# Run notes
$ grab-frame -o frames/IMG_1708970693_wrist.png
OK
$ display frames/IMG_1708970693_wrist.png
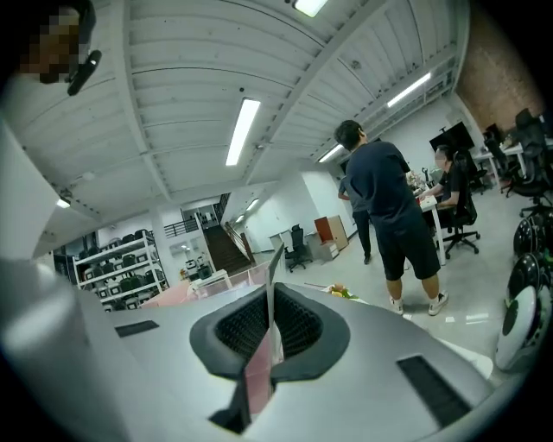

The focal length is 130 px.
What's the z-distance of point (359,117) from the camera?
around 2.28 m
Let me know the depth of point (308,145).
around 3.12 m
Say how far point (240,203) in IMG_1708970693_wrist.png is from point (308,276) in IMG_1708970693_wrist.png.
around 3.86 m
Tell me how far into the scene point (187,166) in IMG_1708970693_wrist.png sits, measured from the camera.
around 2.16 m
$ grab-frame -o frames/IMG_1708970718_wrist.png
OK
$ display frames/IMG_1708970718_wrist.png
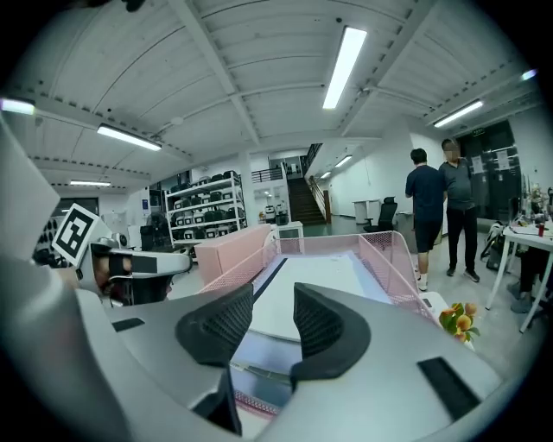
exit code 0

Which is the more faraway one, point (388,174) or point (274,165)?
point (274,165)
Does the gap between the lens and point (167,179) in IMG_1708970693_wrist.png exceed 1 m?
yes
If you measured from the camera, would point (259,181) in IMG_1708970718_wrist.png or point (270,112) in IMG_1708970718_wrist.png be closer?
point (270,112) in IMG_1708970718_wrist.png
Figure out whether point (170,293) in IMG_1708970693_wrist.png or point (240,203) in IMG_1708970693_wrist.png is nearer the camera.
point (170,293) in IMG_1708970693_wrist.png
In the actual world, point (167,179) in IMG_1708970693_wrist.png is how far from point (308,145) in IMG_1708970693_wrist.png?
around 3.43 m
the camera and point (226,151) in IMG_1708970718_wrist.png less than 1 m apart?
no
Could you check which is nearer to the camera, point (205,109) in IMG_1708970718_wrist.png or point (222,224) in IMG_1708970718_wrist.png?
point (205,109) in IMG_1708970718_wrist.png
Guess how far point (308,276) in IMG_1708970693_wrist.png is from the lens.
around 2.59 m
